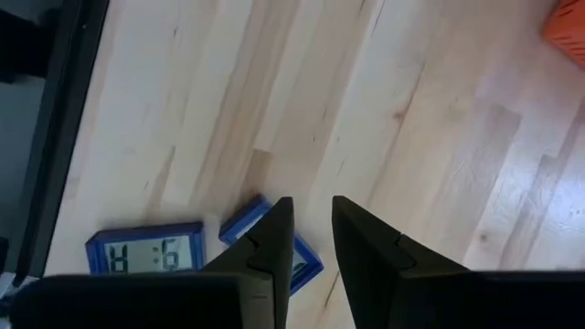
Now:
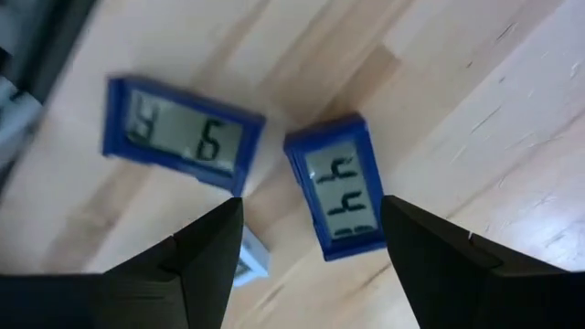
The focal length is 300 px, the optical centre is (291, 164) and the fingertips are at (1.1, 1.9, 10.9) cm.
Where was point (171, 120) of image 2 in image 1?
[137, 251]
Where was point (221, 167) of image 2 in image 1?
[184, 268]
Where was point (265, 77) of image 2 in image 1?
[190, 196]
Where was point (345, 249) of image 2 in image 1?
[297, 282]
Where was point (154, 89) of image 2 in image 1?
[118, 234]
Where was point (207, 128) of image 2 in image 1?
[164, 247]
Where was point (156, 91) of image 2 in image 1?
[121, 237]
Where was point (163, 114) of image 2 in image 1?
[130, 250]
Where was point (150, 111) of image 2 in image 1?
[120, 252]
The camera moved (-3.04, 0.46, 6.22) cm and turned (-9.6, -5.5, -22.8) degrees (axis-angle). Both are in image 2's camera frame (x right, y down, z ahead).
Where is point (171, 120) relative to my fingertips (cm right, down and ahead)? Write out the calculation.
Match in image 1: (137, 251)
Lens distortion: small, but there's too little parallax to triangulate reliably
Depth ≈ 12.4 cm
Right of the camera = (x − centre x) × depth ÷ focal length = (171 − 291) × 12.4 ÷ 300 = -5.0 cm
Down from the camera = (y − centre y) × depth ÷ focal length = (120 − 164) × 12.4 ÷ 300 = -1.8 cm
Offset = (right, down, depth) − fingertips = (-5.0, -1.8, 12.4) − (1.1, 1.9, 10.9) = (-6.1, -3.7, 1.5) cm
Between the fingers? no
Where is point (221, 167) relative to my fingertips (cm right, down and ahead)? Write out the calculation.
Match in image 1: (184, 268)
Lens distortion: small
Without the rotation = (184, 268) rotated by (9.6, 5.5, 22.8) degrees = (197, 173)
Shift in x = 197 − 221 = -24 px
Pixels from centre = 197 − 291 = -94 px
Depth = (focal length × move right − pixels from centre × move ahead) ÷ shift = (300 × (-3.04) − (-94) × 6.22) ÷ (-24) = (-912 − (-584.68)) ÷ (-24) = -327.32 ÷ (-24) = 13.6 cm
Right of the camera = (x − centre x) × depth ÷ focal length = (221 − 291) × 13.6 ÷ 300 = -3.2 cm
Down from the camera = (y − centre y) × depth ÷ focal length = (167 − 164) × 13.6 ÷ 300 = 0.1 cm
Offset = (right, down, depth) − fingertips = (-3.2, 0.1, 13.6) − (1.1, 1.9, 10.9) = (-4.3, -1.8, 2.7) cm
Between the fingers? no
